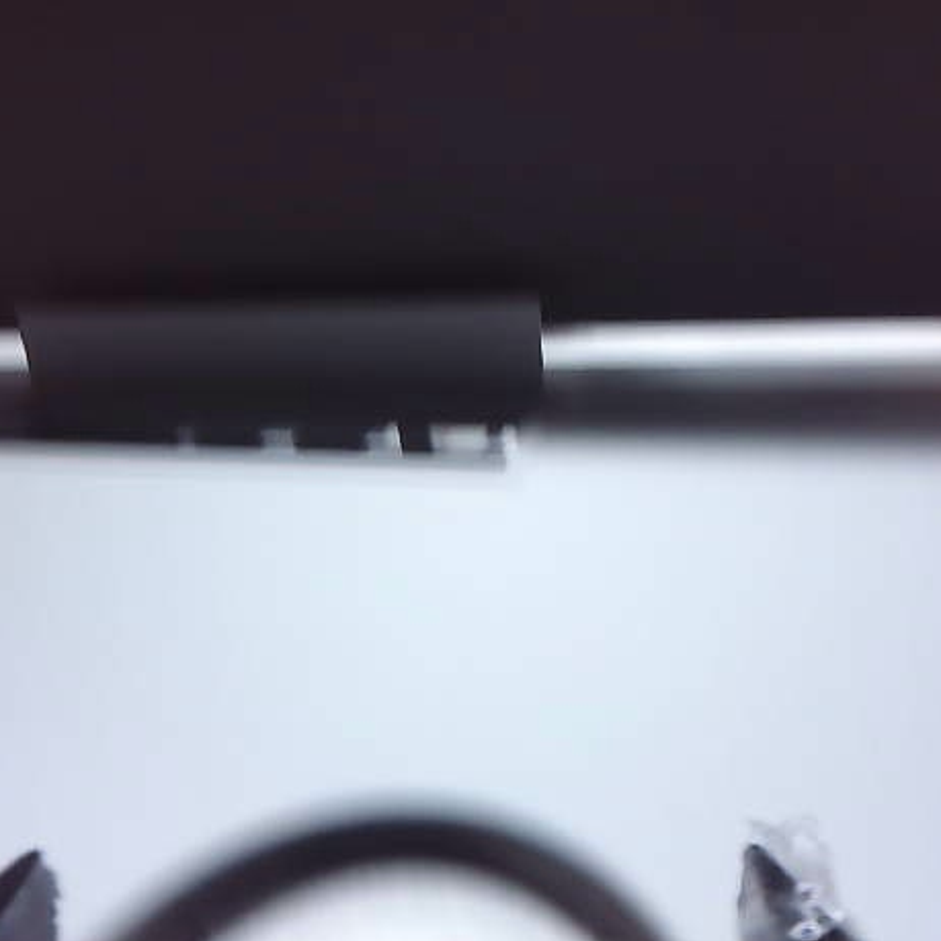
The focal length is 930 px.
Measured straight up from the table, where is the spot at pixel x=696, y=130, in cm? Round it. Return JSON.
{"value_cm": 13}
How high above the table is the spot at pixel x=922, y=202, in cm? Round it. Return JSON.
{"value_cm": 9}
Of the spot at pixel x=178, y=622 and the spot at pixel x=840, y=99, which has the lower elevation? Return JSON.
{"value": "spot at pixel x=178, y=622"}
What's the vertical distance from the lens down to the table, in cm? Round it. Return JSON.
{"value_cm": 21}
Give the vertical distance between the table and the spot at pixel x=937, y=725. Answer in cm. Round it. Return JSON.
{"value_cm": 0}
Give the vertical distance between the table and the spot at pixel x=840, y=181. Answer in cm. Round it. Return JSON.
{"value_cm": 10}
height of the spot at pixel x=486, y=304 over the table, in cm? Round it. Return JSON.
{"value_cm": 5}
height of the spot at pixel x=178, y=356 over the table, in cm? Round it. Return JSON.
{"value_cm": 3}
